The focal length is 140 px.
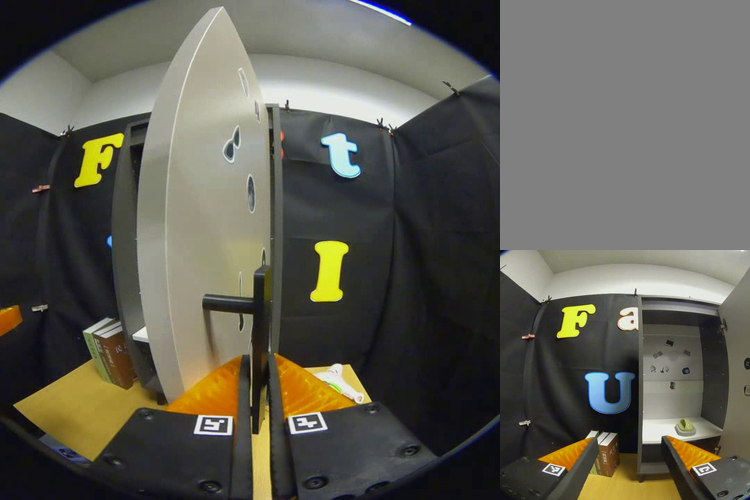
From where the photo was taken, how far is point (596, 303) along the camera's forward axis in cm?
89.2

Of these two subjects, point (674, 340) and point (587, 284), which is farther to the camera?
point (587, 284)

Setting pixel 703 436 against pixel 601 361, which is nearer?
pixel 703 436

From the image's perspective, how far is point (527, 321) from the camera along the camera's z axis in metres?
0.727

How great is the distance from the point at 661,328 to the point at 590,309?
561 millimetres

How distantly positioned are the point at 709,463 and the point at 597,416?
0.872 meters

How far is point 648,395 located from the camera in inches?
28.64

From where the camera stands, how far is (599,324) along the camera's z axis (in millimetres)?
886

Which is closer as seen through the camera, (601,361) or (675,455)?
(675,455)

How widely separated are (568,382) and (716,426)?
0.920 m

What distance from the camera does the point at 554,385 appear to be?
820 millimetres

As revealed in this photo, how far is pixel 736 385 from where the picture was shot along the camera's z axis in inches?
14.30

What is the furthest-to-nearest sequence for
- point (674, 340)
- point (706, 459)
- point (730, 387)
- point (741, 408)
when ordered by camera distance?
point (674, 340) → point (730, 387) → point (741, 408) → point (706, 459)

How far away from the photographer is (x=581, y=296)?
886 millimetres

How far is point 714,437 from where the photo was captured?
433 millimetres

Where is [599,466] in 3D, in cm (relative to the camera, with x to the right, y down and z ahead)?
(-13.1, 51.0, 50.1)

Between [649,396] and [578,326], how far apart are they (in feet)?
2.409

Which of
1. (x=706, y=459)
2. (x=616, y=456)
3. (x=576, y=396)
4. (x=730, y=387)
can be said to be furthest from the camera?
(x=576, y=396)

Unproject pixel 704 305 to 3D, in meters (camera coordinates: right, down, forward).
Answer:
(0.355, -0.358, 0.441)

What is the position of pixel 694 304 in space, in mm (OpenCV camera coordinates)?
(299, -352, 447)

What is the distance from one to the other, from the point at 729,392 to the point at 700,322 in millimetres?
445

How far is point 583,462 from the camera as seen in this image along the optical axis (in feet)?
0.302

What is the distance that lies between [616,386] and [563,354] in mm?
445
